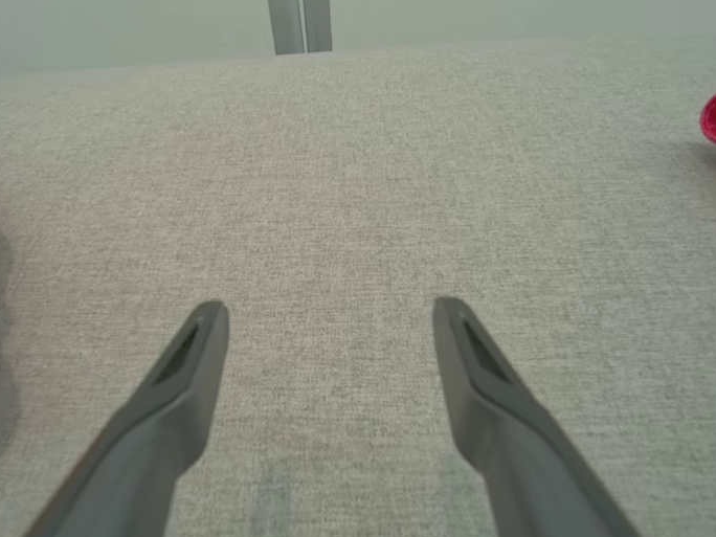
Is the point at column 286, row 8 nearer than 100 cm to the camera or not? yes
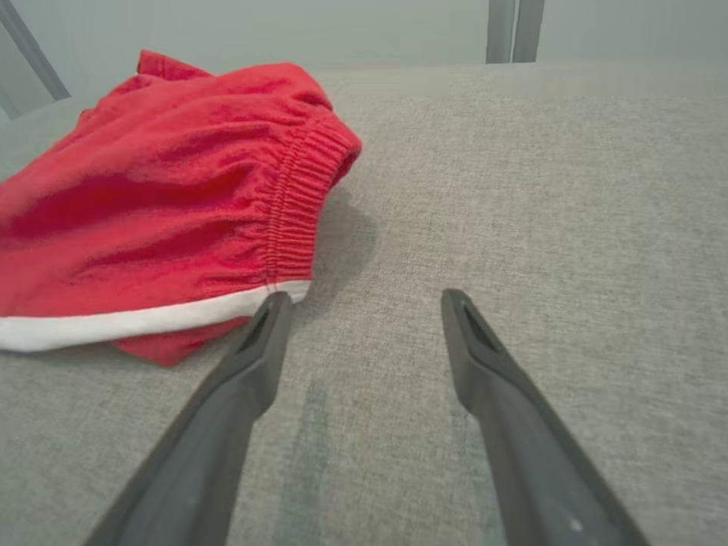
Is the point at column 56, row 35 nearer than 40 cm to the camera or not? no
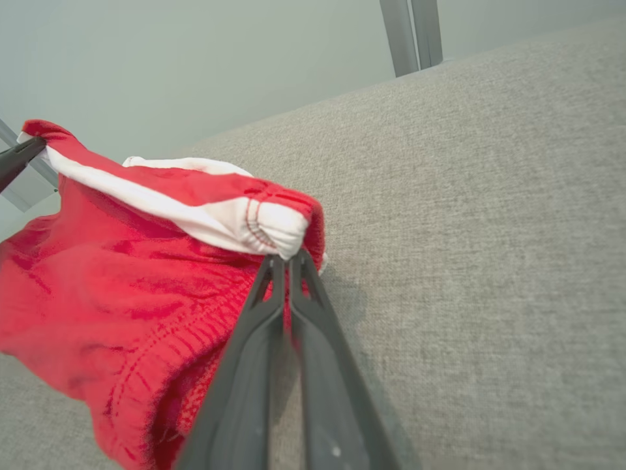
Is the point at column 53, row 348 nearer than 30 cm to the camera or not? yes
